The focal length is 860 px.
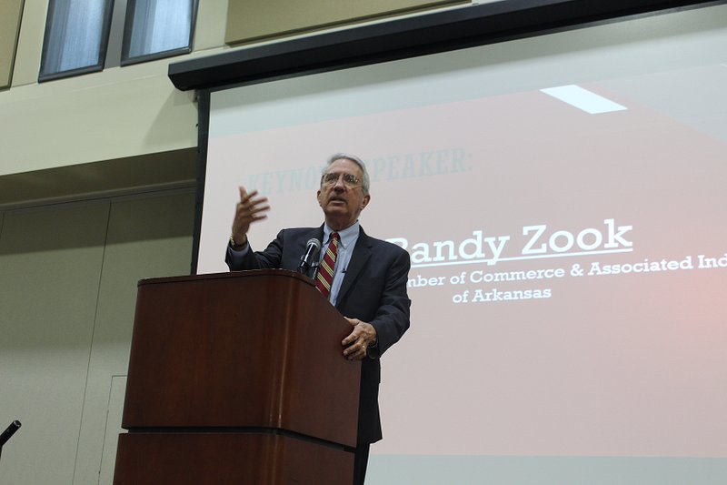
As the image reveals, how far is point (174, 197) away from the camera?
5520 millimetres

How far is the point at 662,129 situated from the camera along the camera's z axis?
3441 mm

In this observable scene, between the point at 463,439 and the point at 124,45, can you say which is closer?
the point at 463,439

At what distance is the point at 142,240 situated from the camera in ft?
18.1

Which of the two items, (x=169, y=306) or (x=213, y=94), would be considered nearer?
(x=169, y=306)

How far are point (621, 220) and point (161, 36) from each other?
9.84 feet

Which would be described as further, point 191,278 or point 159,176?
point 159,176

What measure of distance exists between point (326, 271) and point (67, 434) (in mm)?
3511

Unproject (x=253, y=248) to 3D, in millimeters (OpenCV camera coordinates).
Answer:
(-516, 30, 4059)

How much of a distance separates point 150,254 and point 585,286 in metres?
3.08

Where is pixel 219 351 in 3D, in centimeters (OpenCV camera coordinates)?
(-29, 22, 174)

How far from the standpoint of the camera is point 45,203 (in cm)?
590

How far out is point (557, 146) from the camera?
3.61 meters

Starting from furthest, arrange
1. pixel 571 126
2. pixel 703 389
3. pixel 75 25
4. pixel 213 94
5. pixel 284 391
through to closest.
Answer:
pixel 75 25
pixel 213 94
pixel 571 126
pixel 703 389
pixel 284 391

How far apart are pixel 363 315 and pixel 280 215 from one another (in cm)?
163

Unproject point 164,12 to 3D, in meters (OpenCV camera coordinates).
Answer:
(-1.18, -1.37, 5.12)

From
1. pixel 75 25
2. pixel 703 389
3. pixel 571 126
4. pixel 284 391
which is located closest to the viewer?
pixel 284 391

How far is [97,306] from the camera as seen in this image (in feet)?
18.1

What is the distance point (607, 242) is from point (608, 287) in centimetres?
19

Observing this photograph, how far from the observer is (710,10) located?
356 cm

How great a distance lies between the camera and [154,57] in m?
5.03

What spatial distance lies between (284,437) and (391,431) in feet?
6.05

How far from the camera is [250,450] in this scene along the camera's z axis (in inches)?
64.6
